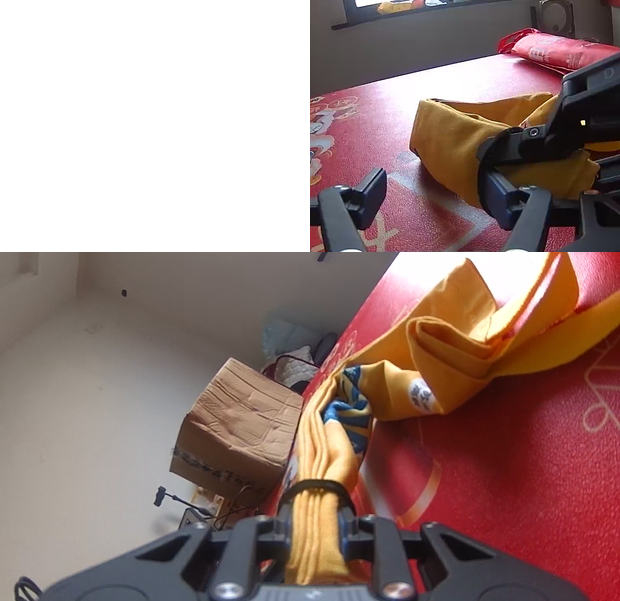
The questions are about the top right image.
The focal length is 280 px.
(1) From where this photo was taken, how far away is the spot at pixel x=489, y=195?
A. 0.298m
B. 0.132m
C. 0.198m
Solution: B
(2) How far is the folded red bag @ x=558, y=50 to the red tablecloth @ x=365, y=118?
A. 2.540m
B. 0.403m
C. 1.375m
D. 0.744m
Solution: B
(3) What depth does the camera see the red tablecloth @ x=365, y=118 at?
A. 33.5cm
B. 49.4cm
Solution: B
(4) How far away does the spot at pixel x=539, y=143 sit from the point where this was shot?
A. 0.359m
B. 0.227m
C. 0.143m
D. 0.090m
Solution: C
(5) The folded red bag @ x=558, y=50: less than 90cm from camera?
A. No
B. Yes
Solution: B
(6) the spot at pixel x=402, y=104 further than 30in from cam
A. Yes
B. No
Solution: B
